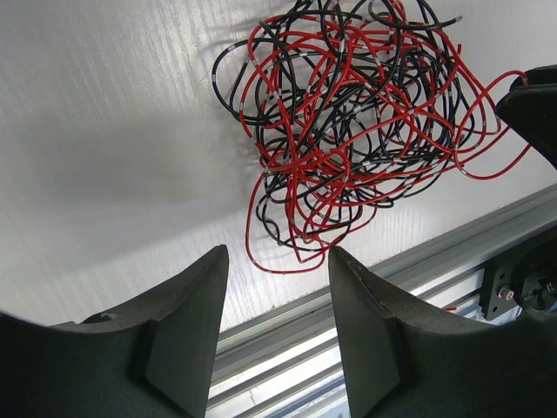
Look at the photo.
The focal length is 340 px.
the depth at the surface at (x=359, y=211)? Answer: 19 cm
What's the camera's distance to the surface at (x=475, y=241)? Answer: 27 cm
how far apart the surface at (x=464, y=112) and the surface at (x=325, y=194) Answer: 11 cm
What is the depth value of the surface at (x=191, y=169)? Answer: 16 cm
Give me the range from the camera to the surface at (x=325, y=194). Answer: 17 cm
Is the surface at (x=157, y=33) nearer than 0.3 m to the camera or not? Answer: yes
